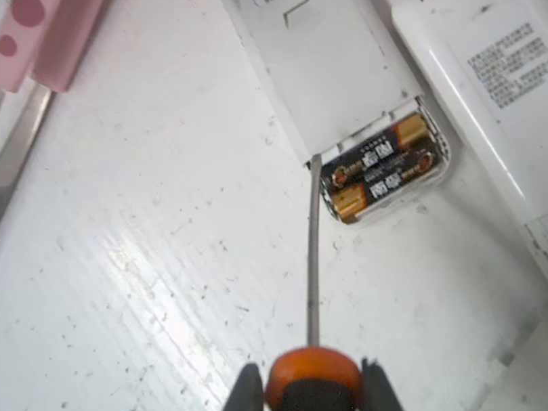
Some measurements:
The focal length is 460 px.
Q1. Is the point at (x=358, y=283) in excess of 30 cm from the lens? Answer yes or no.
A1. No.

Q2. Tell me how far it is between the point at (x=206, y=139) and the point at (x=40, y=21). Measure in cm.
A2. 8.4

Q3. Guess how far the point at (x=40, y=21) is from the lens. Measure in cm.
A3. 19.4

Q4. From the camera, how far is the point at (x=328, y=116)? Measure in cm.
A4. 17.1

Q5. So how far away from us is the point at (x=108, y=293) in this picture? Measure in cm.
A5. 21.3

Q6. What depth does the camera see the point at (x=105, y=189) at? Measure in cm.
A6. 21.6

